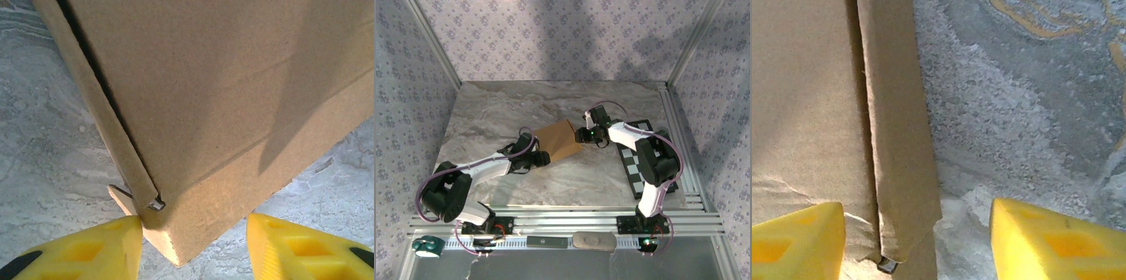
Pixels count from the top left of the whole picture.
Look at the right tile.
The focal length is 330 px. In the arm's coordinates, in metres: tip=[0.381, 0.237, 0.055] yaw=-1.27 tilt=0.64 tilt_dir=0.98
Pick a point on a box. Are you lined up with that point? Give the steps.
Box: at (754, 59)
Spot straight below the gripper: (957, 186)
Offset right in the picture ≈ -0.069 m
Offset up in the picture ≈ 0.052 m
Picture right, in the arm's axes = (cos(yaw), sin(yaw)) = (cos(-1.27), sin(-1.27)) = (0.296, -0.955)
Picture up, in the arm's axes = (-sin(yaw), cos(yaw)) = (0.955, 0.296)
Move = offset right · picture right + offset up · picture up = -0.069 · (0.296, -0.955) + 0.052 · (0.955, 0.296) = (0.029, 0.081) m
Goal = tip + move = (0.381, 0.237) + (0.029, 0.081) = (0.410, 0.318) m
Length of the move = √(0.029² + 0.081²) = 0.086 m
Lined up (within 0.02 m)? 0.086 ≥ 0.02, so no
